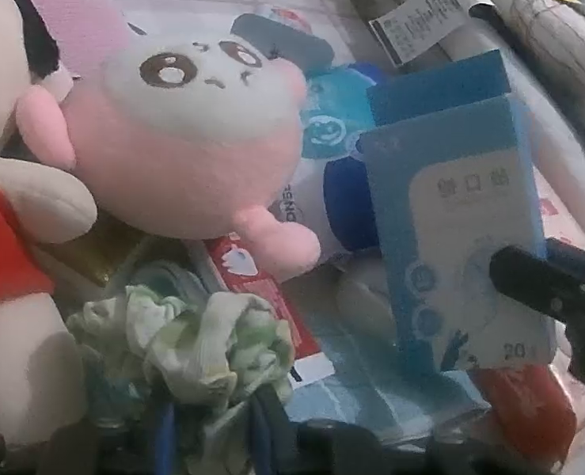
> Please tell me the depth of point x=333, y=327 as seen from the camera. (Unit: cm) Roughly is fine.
It's about 27 centimetres away.
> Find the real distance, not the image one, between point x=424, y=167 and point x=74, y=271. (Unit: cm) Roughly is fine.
Straight line: 15 centimetres.
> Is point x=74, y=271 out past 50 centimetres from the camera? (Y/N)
N
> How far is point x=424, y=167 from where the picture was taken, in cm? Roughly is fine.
It's 23 centimetres away.
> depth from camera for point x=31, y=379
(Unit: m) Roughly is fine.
About 0.17 metres.
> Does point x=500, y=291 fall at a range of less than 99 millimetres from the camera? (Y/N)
N
